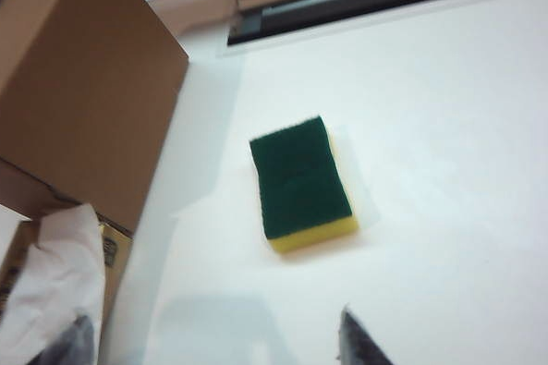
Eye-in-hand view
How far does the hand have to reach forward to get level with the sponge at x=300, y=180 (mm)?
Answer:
221
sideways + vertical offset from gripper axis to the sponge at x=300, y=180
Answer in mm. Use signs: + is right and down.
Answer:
[+40, +118]
